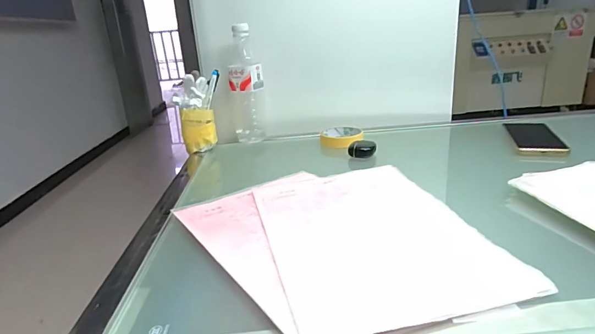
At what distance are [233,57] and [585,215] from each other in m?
0.618

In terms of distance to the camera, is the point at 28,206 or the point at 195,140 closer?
the point at 195,140

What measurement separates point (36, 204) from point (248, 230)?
2497 millimetres

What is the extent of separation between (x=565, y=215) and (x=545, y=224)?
3.4 centimetres

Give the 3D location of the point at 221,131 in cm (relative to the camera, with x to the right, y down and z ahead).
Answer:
(-15.9, -7.6, 81.3)

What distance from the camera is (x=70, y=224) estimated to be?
220.7 cm

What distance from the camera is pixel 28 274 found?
1.925 m

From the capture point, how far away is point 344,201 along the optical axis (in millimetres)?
483

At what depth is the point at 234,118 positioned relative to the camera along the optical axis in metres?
0.808

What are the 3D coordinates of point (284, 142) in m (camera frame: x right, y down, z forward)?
(-0.027, -0.050, 0.783)

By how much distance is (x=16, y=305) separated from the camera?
1.723 metres

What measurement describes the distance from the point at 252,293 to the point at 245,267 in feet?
0.135

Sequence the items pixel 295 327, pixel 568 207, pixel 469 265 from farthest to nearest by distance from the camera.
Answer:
pixel 568 207, pixel 469 265, pixel 295 327

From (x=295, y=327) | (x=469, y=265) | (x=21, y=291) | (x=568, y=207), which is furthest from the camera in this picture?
(x=21, y=291)

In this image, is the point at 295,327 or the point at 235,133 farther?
the point at 235,133

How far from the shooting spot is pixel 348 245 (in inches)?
15.87

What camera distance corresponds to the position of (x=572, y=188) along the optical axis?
0.444 m

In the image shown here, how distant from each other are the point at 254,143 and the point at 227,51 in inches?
7.45

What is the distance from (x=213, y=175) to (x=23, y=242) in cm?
191.2

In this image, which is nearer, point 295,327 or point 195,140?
point 295,327

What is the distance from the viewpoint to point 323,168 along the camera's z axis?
770 mm

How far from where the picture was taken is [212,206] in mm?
517

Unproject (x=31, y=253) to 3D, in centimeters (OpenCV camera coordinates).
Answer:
(-140.6, 45.7, 204.0)
